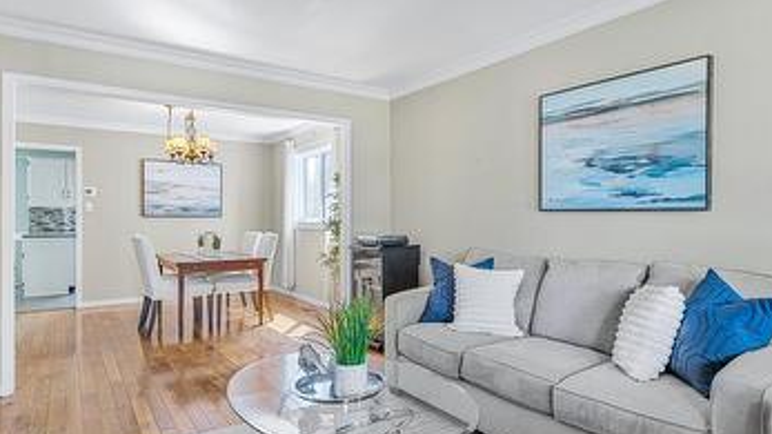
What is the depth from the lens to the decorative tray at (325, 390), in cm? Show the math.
Edge pixels: (294, 390), (384, 385)
Real span across the view: about 37.1 cm
Span in pixels = sqrt((384 - 294)^2 + (390 - 385)^2) = 90 px
Focal length: about 500 px
Depth = focal length * real span / span in pixels = 500 * 37.1 / 90 = 206.1 cm
